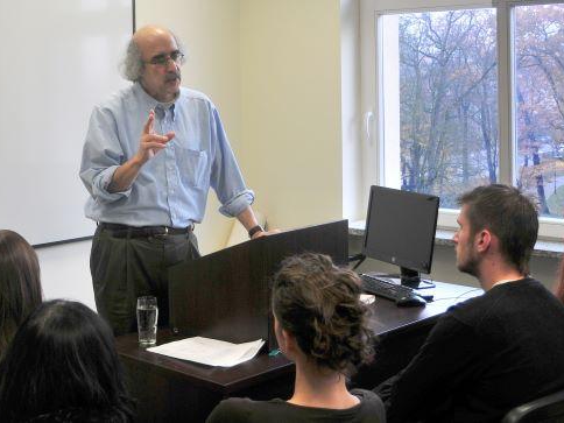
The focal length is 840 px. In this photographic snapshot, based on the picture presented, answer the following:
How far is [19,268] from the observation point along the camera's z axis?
208 cm

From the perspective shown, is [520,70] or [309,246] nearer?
[309,246]

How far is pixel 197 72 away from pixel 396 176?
1208 mm

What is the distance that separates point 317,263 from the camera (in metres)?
1.74

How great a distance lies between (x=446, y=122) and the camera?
4308 millimetres

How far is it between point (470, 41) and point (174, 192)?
1894 mm

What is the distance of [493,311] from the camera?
6.48ft

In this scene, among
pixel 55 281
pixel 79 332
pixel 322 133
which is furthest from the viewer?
pixel 322 133

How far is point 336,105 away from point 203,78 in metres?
0.72

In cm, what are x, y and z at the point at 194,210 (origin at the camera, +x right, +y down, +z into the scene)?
(-33, 0, 316)

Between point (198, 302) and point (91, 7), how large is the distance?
6.10 ft

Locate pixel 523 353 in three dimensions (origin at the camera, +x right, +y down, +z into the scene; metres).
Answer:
(0.56, 0.33, 1.95)

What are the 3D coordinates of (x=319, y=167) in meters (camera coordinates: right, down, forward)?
(0.20, -0.24, 4.52)

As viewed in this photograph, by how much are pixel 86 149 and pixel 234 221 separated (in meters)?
1.86

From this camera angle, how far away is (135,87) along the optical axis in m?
3.09

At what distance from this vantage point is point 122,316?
3.01 meters

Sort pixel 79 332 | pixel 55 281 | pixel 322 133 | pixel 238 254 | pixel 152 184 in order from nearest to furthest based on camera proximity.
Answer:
pixel 79 332
pixel 238 254
pixel 152 184
pixel 55 281
pixel 322 133

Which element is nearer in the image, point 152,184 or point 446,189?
point 152,184

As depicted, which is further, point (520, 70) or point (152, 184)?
point (520, 70)

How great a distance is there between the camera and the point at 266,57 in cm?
465

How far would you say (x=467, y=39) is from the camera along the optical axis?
13.7 ft

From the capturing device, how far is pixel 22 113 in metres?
3.55

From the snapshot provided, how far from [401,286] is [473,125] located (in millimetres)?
1274
